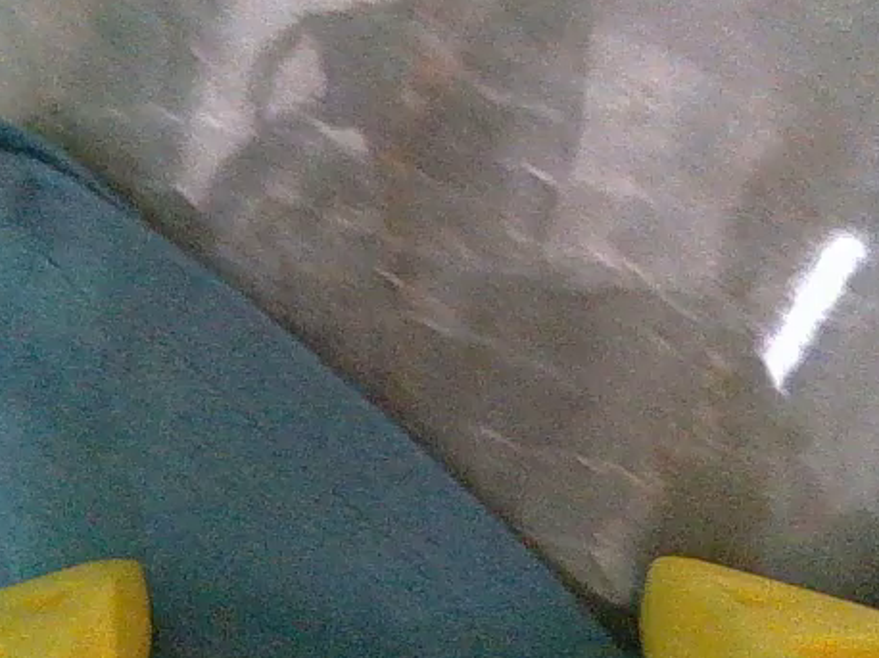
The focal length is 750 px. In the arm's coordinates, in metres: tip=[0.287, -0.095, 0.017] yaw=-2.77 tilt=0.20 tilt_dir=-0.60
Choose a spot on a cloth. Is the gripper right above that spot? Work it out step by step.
Cloth: pixel (20, 394)
Spot straight below the gripper: (394, 594)
Offset right in the image ≈ -0.045 m
Offset up in the image ≈ 0.025 m
Image right, in the arm's axes = (cos(yaw), sin(yaw)) = (cos(-2.77), sin(-2.77)) = (-0.932, -0.363)
Image up, in the arm's axes = (-sin(yaw), cos(yaw)) = (0.363, -0.932)
Move = offset right × image right + offset up × image up = -0.045 × (-0.932, -0.363) + 0.025 × (0.363, -0.932) = (0.051, -0.007) m
New position = tip + move = (0.287, -0.095) + (0.051, -0.007) = (0.338, -0.102) m
Distance to move = √(0.051² + (-0.007)²) = 0.051 m
Lined up (within 0.02 m)? 0.051 ≥ 0.02, so no
